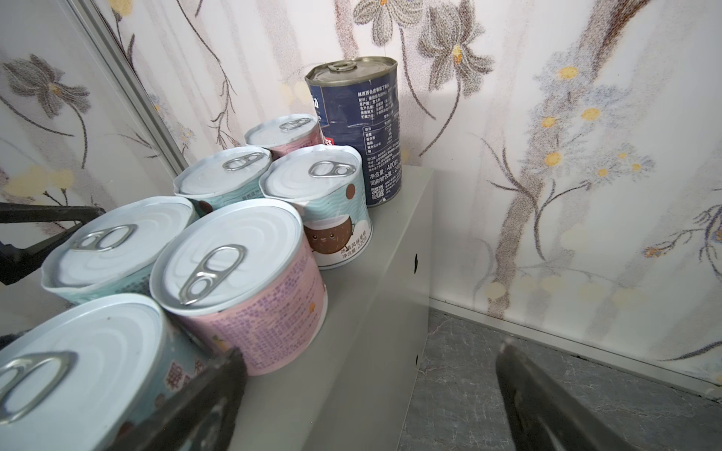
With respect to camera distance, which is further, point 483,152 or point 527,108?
point 483,152

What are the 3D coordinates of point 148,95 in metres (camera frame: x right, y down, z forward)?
(-0.518, -0.264, 0.591)

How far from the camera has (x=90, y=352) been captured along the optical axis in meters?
0.10

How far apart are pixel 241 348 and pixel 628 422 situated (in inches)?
21.82

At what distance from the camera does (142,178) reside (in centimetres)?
63.2

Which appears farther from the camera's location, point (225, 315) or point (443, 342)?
point (443, 342)

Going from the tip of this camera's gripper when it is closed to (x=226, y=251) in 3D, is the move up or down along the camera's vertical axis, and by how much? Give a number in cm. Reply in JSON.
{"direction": "up", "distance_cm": 3.3}

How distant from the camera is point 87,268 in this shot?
13.6 centimetres

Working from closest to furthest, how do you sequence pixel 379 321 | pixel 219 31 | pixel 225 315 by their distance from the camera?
pixel 225 315 → pixel 379 321 → pixel 219 31

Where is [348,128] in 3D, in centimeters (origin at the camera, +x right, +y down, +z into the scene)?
(-1.7, -6.5, 20.0)

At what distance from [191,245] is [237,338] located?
0.188ft

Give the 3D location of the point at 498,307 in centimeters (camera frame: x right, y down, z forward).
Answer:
(26.3, 17.6, 52.5)

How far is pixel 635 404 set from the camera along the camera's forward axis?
38.8cm

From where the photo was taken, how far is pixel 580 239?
0.39 m

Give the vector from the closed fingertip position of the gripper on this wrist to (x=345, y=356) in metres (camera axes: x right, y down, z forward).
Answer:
(-0.014, 0.024, 0.050)

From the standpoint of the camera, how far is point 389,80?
0.19m

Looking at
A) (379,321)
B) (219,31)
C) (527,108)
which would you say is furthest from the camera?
(219,31)

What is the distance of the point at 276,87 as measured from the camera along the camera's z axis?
45.4 centimetres

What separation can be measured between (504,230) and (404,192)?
0.861 feet

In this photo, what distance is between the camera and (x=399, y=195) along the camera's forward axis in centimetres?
25.6

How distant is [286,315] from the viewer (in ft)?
0.42

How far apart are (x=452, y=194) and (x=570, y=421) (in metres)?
0.39

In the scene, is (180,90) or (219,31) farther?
(180,90)

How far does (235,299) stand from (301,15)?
404 millimetres

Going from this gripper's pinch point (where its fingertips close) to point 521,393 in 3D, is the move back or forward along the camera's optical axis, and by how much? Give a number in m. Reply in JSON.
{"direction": "back", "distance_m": 0.017}

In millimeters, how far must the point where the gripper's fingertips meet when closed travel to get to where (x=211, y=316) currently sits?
68
